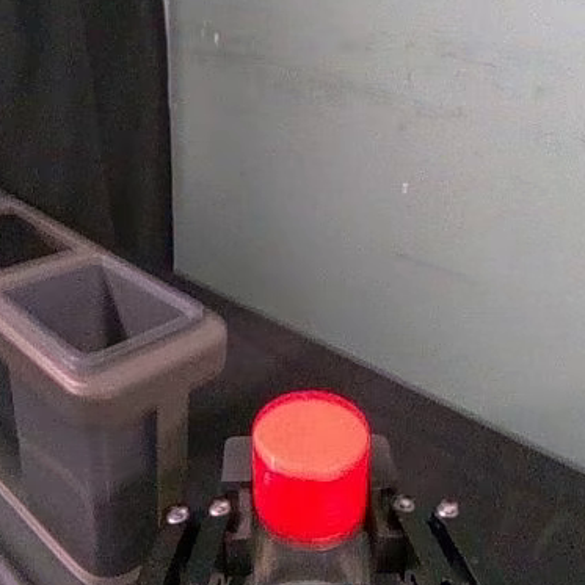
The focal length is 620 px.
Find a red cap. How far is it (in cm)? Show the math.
Pixel: (308, 435)
Edges: (253, 468), (367, 468)
Size in the image = 367 - 253 = 114 px
Actual size ≈ 2.4 cm
Distance = focal length * actual size / size in the image = 620 * 2.4 / 114 = 13.1 cm
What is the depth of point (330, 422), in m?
0.13
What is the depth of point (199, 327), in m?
0.21
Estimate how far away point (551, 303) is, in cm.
67.5
